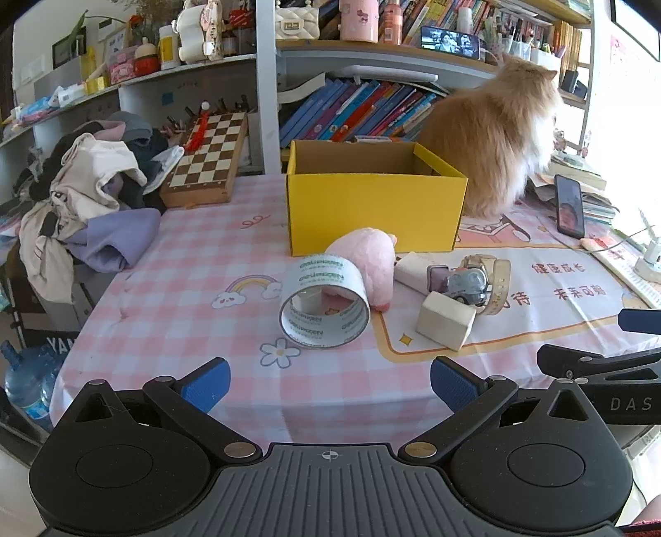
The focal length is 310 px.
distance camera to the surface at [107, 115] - 742 mm
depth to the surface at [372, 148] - 523 mm
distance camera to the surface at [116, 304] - 333 mm
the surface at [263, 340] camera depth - 300 mm
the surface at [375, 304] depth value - 321 mm
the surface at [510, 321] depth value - 321 mm
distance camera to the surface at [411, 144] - 522 mm
